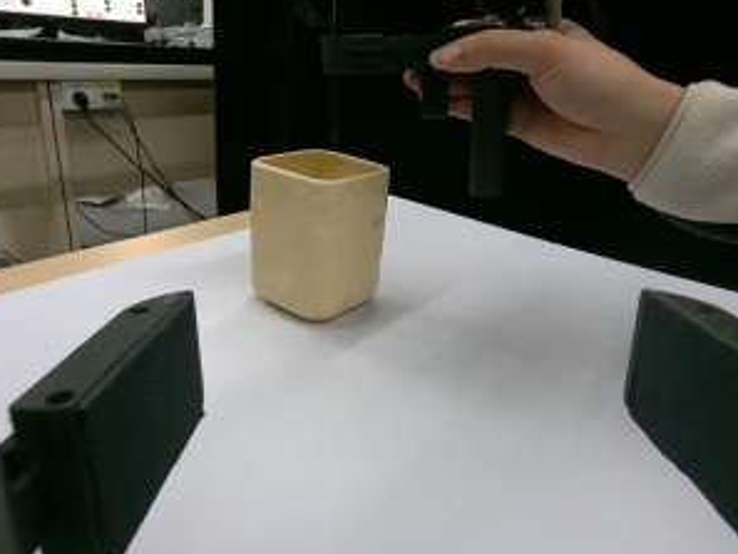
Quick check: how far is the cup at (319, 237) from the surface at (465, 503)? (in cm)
19 cm

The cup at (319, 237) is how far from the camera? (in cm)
37 cm

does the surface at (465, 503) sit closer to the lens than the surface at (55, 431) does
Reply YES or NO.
NO

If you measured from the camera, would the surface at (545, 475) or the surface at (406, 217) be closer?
The surface at (545, 475)

